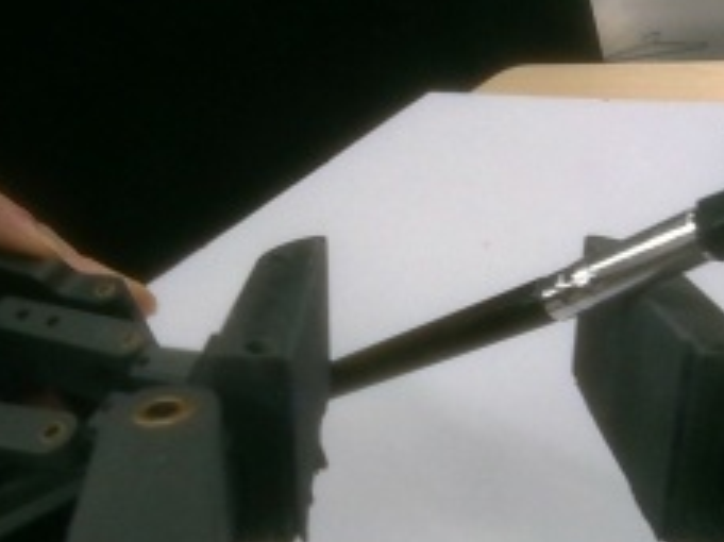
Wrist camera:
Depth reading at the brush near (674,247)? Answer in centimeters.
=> 7.8
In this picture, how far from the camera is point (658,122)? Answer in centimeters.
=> 40.3
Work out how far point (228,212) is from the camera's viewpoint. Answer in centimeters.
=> 104.9
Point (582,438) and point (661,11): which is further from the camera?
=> point (661,11)
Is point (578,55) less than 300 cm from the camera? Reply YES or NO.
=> YES
